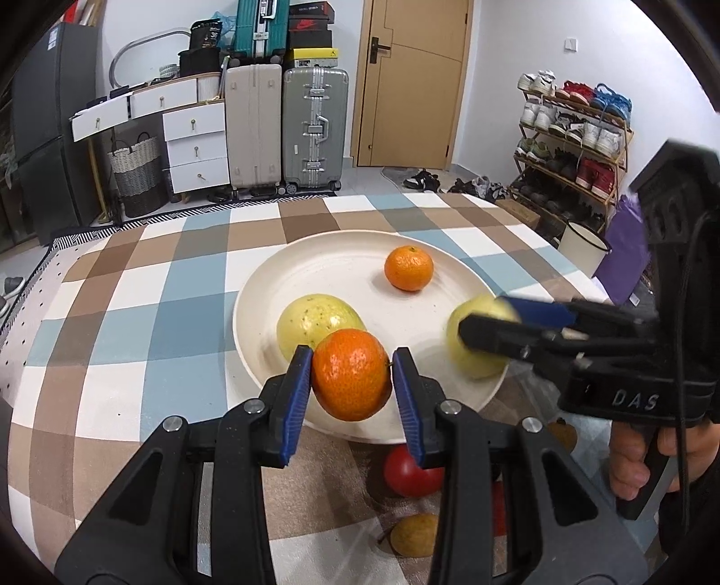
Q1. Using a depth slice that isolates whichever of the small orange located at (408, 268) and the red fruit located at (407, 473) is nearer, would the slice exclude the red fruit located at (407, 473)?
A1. no

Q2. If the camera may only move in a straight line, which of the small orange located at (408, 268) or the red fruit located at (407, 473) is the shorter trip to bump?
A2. the red fruit

